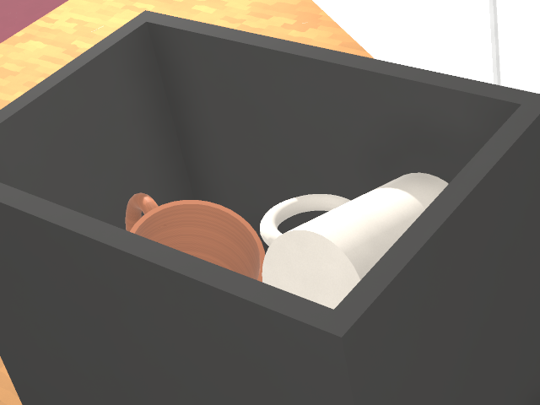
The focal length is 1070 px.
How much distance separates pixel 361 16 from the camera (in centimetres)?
106.0

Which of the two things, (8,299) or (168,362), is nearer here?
(168,362)

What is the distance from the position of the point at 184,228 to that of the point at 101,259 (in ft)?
0.39

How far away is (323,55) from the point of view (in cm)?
64.1

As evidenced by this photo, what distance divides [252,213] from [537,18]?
26.1 centimetres

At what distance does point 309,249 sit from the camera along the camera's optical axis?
21.39 inches

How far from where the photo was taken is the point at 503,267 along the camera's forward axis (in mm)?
567

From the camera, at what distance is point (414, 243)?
0.49 m

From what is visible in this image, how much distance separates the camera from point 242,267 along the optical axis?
0.66m

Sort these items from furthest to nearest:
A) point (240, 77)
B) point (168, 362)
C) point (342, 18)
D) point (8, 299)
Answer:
1. point (342, 18)
2. point (240, 77)
3. point (8, 299)
4. point (168, 362)

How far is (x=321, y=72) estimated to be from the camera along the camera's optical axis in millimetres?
643

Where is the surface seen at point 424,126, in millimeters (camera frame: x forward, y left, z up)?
(616, -89, 44)

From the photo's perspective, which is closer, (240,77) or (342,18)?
(240,77)

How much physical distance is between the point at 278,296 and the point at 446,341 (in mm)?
106

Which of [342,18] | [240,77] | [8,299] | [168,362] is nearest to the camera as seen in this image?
[168,362]

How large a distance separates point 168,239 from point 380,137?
0.471 ft

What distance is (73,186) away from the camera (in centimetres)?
70.5

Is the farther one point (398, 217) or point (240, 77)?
point (240, 77)

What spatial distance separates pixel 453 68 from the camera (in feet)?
2.93

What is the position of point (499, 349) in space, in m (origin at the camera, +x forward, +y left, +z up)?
(0.594, -0.127, -0.081)

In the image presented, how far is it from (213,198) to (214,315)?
0.29 meters

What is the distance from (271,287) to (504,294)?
160 millimetres

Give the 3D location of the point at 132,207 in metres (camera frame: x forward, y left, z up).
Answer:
(0.668, 0.086, -0.003)
